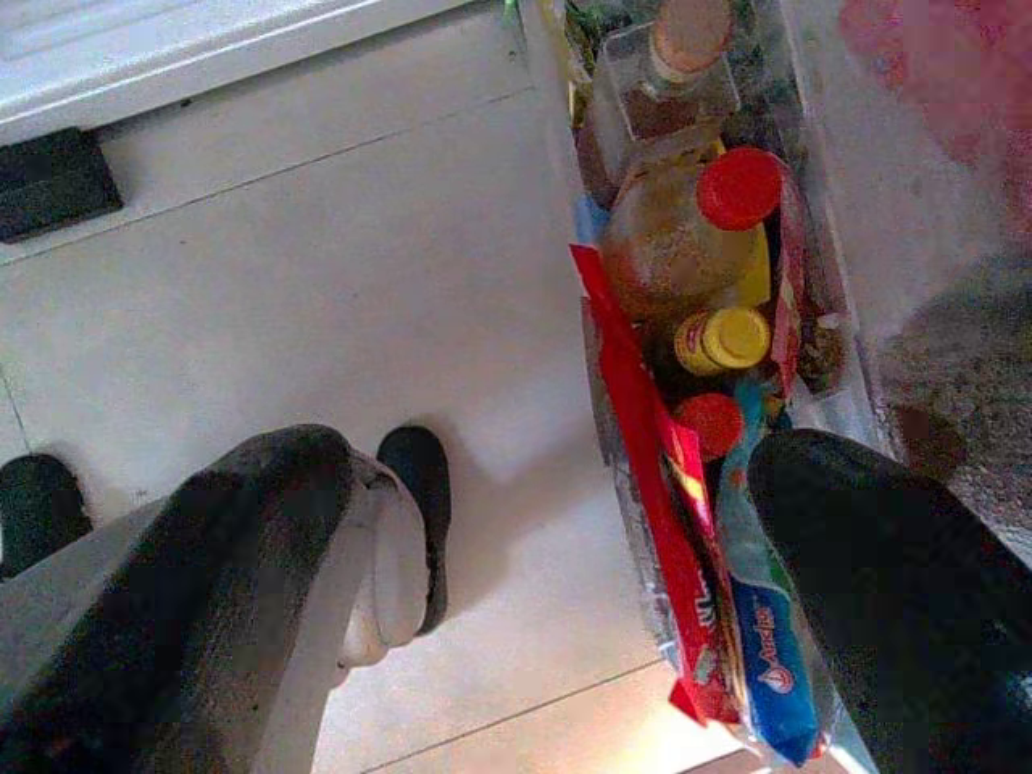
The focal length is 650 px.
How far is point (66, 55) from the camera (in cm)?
52.1
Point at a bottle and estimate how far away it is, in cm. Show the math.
Location: (665, 95)
Edges: (619, 31), (691, 151)
Span in the image = √((691 - 619)² + (151 - 31)²) = 140 px
Real span ≈ 6.9 cm
Depth = focal length × real span / span in the image = 650 × 6.9 / 140 = 32.0 cm
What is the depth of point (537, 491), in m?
0.640
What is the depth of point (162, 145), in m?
0.632
